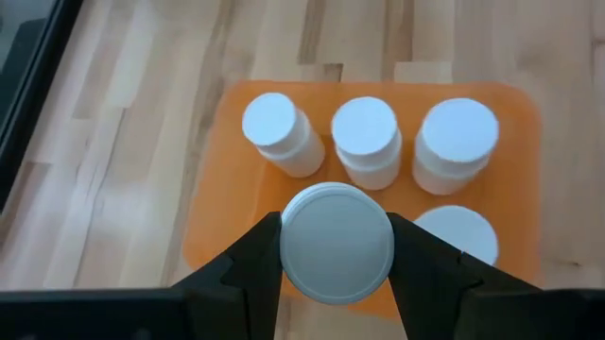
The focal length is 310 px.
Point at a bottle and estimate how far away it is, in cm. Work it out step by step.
Pixel: (337, 243)
Edge pixels: (337, 182), (337, 303)
Apparent size = 303 - 182 = 121 px
Physical size ≈ 4.1 cm
Depth = focal length * physical size / apparent size = 310 * 4.1 / 121 = 10.5 cm
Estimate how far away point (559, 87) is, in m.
0.228
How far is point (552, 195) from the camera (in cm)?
21.4
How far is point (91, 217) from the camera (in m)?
0.324
